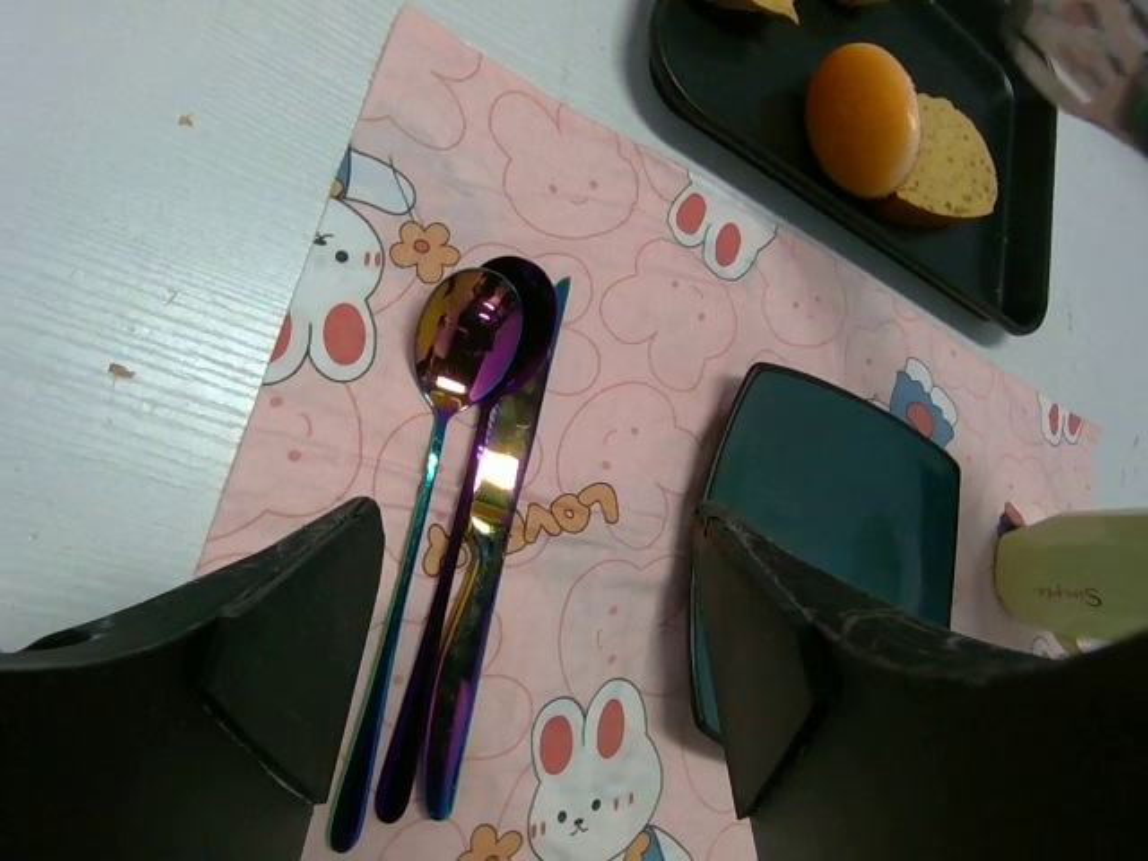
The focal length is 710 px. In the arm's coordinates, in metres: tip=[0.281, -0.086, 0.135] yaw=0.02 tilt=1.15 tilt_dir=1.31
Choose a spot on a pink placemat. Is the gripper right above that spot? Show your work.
Pink placemat: pixel (469, 169)
Going straight down, the gripper lands at: (366, 535)
Error right in the image ≈ 0.032 m
Error up in the image ≈ 0.149 m
Image right, in the arm's axes = (cos(yaw), sin(yaw)) = (cos(0.02), sin(0.02)) = (1.000, 0.020)
Image up, in the arm's axes = (-sin(yaw), cos(yaw)) = (-0.020, 1.000)
Move = error right × image right + error up × image up = 0.032 × (1.000, 0.020) + 0.149 × (-0.020, 1.000) = (0.029, 0.150) m
Target = tip + move = (0.281, -0.086) + (0.029, 0.150) = (0.310, 0.064) m
Distance to move = √(0.029² + 0.150²) = 0.153 m
Lined up (within 0.02 m)? 0.153 ≥ 0.02, so no
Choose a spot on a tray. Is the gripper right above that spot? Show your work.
Tray: pixel (730, 70)
Going straight down, the gripper lands at: (366, 535)
Error right in the image ≈ 0.179 m
Error up in the image ≈ 0.251 m
Image right, in the arm's axes = (cos(yaw), sin(yaw)) = (cos(0.02), sin(0.02)) = (1.000, 0.020)
Image up, in the arm's axes = (-sin(yaw), cos(yaw)) = (-0.020, 1.000)
Move = error right × image right + error up × image up = 0.179 × (1.000, 0.020) + 0.251 × (-0.020, 1.000) = (0.174, 0.255) m
Target = tip + move = (0.281, -0.086) + (0.174, 0.255) = (0.455, 0.169) m
Distance to move = √(0.174² + 0.255²) = 0.309 m
Lined up (within 0.02 m)? 0.309 ≥ 0.02, so no
